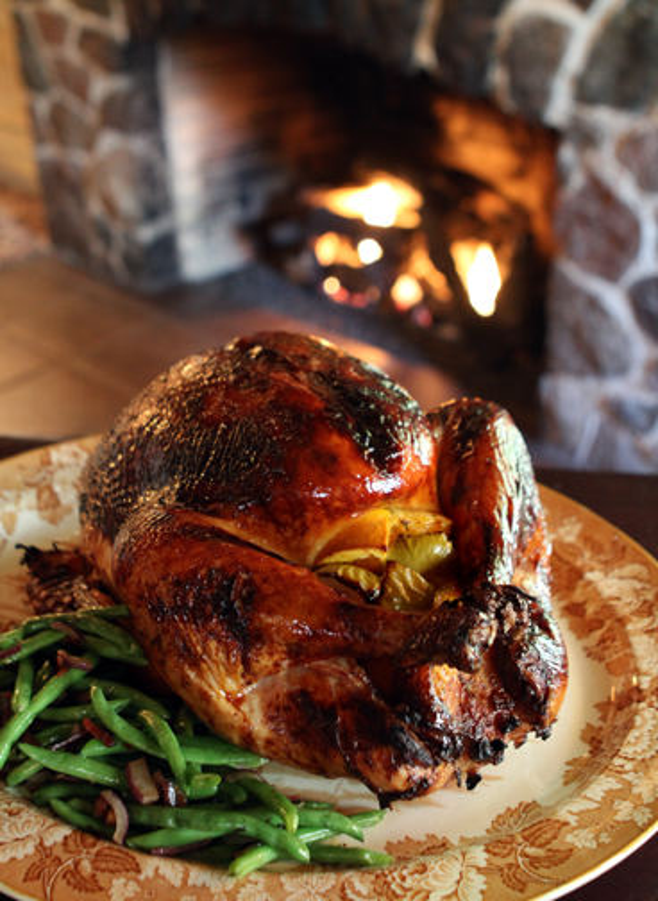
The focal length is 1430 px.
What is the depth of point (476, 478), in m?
0.869
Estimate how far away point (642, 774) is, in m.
0.807
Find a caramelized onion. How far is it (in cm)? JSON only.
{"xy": [118, 814], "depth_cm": 77.8}
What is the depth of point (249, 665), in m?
0.784
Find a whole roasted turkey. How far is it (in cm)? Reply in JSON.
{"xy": [299, 544], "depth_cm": 82.9}
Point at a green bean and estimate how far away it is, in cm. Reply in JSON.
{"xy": [219, 823], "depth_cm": 77.4}
